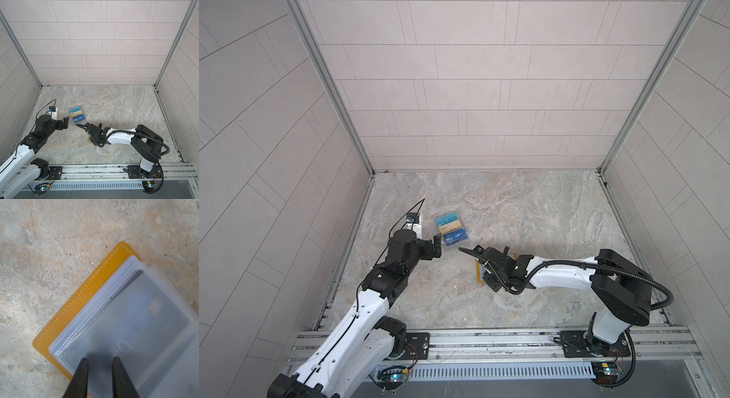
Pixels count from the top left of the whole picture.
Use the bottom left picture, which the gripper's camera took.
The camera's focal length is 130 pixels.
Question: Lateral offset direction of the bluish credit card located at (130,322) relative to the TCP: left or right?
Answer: Pretty sure it's right.

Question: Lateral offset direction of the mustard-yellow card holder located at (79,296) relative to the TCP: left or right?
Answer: Pretty sure it's left.

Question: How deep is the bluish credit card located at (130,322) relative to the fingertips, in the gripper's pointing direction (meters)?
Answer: Roughly 0.017 m.

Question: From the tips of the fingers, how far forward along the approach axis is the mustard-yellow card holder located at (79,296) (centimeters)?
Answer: The mustard-yellow card holder located at (79,296) is 3.1 cm ahead.

